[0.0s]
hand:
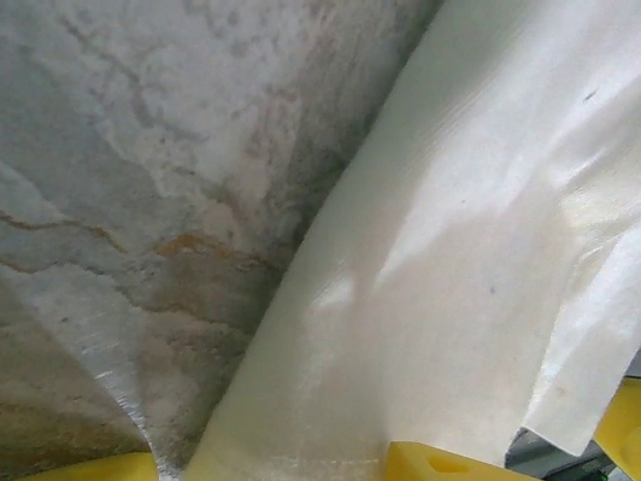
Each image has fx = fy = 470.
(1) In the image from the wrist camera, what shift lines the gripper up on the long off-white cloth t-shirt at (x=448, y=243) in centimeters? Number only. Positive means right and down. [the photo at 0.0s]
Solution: [+3.3, -4.2]
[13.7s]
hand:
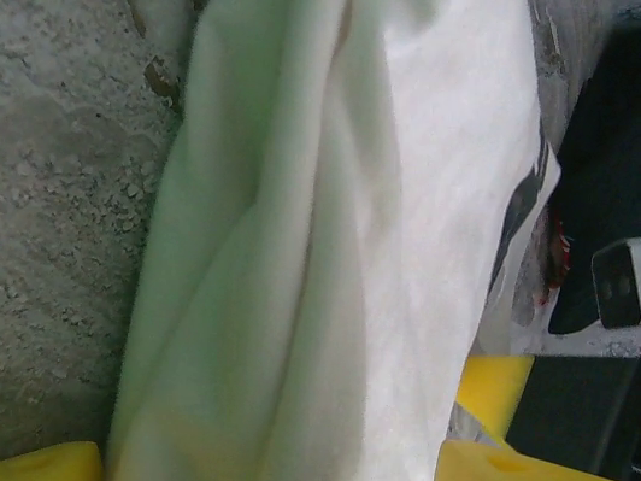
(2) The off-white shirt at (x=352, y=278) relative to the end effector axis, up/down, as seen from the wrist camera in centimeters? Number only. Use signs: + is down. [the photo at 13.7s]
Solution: -4.1
